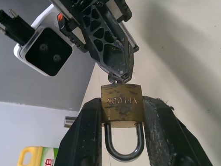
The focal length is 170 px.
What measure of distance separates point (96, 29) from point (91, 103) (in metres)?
0.059

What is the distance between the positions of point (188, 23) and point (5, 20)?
0.591ft

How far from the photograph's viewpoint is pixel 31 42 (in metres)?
0.157

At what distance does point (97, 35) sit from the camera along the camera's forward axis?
0.122 meters

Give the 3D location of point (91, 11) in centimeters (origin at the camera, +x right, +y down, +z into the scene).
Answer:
(-1.4, -5.3, 12.7)

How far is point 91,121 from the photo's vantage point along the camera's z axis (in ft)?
0.238

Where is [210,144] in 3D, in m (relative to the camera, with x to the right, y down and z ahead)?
(0.081, 0.050, 0.139)

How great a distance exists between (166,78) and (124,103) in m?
0.133

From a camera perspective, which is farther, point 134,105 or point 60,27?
point 60,27

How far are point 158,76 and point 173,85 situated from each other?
0.034 meters

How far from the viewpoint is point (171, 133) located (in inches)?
2.54

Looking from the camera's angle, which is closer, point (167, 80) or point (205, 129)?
point (205, 129)

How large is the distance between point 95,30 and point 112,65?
0.106 feet

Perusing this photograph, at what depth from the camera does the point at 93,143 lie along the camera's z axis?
6.2 centimetres

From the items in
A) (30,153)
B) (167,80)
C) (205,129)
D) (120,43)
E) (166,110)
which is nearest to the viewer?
(166,110)

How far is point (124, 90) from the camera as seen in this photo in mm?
97

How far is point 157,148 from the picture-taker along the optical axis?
7.1 cm

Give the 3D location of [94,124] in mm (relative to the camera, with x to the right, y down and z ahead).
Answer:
(-7, 17, 71)

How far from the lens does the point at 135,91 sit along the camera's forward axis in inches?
3.83

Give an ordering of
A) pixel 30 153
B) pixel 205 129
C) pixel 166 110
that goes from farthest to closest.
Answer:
1. pixel 30 153
2. pixel 205 129
3. pixel 166 110

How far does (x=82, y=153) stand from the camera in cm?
5.9

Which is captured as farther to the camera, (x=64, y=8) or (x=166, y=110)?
(x=64, y=8)
